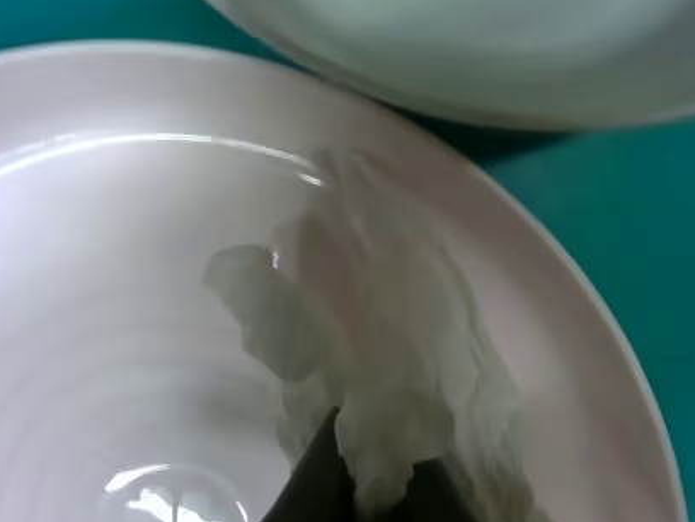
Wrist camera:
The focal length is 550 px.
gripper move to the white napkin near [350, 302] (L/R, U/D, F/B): Left: 0.1 inches, up: 0.7 inches, forward: 0.6 inches.
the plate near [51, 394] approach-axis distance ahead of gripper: 0.5 inches.
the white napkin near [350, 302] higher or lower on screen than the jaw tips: Higher.
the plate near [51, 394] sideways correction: Left: 2.5 inches.
